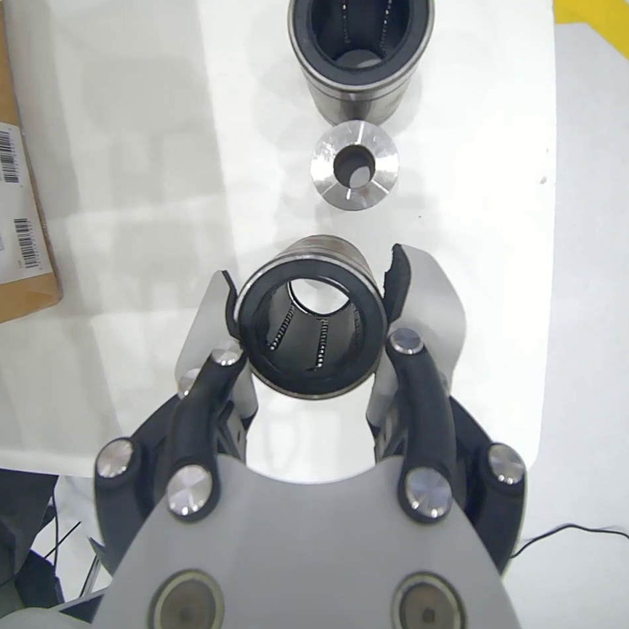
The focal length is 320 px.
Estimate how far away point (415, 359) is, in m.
0.084
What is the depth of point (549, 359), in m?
0.761
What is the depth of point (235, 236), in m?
0.202
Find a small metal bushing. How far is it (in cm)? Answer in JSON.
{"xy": [352, 164], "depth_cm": 14.5}
